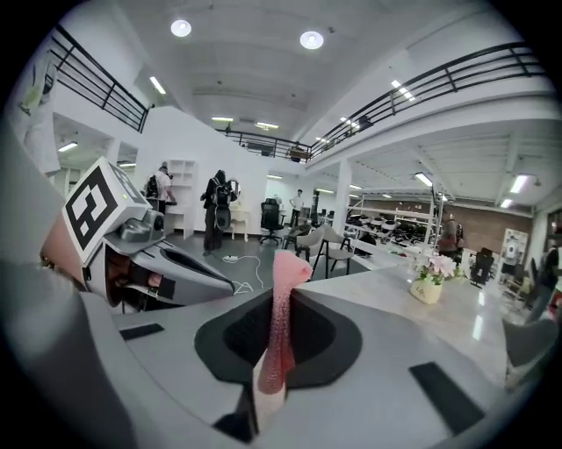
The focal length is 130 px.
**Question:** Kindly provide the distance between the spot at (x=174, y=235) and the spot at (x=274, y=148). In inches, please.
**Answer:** Between the spot at (x=174, y=235) and the spot at (x=274, y=148), the distance is 176.0 inches.

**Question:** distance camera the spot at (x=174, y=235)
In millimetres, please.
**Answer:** The spot at (x=174, y=235) is at a depth of 2722 millimetres.

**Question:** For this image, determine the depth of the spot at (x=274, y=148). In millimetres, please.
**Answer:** The estimated depth of the spot at (x=274, y=148) from the camera is 4758 millimetres.

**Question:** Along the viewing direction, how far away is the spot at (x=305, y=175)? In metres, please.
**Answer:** The camera sees the spot at (x=305, y=175) at a depth of 5.017 metres.

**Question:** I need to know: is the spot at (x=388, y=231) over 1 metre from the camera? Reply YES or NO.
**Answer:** YES

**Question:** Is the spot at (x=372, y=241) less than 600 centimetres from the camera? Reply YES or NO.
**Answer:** YES

